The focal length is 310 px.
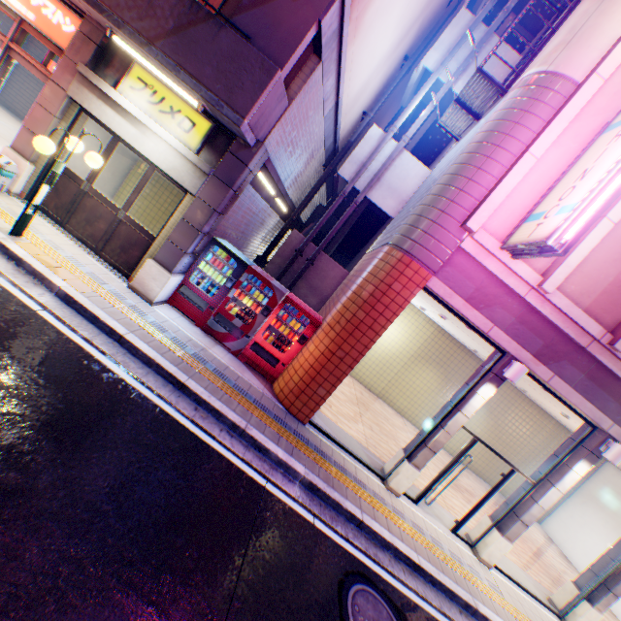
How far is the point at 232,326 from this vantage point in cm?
781

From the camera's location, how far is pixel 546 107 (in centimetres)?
620

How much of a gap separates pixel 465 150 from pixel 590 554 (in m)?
17.0

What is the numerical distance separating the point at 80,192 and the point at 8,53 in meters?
3.88

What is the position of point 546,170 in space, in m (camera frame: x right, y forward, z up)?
(4.83, 6.34, 2.86)

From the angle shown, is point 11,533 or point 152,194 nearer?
point 11,533

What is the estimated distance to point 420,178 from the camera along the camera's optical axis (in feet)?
36.8

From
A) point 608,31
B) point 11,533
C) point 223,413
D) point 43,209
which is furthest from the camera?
point 43,209

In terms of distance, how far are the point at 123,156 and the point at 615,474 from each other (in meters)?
23.2

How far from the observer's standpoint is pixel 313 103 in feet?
25.3

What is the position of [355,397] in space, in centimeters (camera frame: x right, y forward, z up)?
(178, 1222, -342)

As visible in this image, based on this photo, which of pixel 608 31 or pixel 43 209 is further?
pixel 43 209

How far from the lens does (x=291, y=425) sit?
22.6 ft

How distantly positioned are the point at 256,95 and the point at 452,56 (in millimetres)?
8612

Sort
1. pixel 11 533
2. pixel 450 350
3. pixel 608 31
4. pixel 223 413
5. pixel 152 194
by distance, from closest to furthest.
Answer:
pixel 11 533
pixel 223 413
pixel 608 31
pixel 152 194
pixel 450 350

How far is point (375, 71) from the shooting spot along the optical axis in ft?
33.7

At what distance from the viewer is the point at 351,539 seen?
17.7 ft

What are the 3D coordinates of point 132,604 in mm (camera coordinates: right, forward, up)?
(-1577, 2750, -2608)

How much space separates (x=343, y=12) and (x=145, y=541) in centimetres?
875

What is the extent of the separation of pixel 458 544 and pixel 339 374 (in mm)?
5128

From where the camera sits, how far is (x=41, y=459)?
323cm

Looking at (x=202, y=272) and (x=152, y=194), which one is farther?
(x=152, y=194)

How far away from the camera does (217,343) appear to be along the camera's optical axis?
7.85 m
